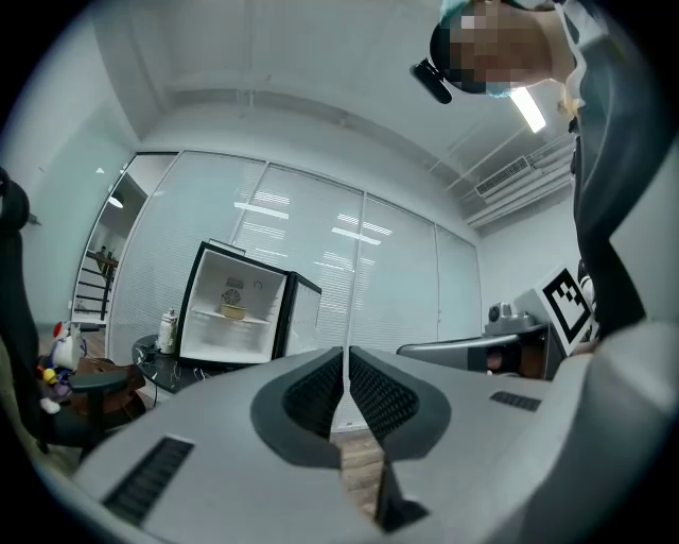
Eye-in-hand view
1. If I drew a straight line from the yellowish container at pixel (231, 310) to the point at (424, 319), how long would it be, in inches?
approximately 68.2 inches
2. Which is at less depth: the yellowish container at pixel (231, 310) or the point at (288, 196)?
the yellowish container at pixel (231, 310)
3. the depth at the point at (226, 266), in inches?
approximately 25.3 inches
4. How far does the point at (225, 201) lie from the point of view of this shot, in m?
approximately 1.175 meters
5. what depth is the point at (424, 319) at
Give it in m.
approximately 1.592 meters
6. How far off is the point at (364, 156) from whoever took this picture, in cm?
approximately 179.8 centimeters
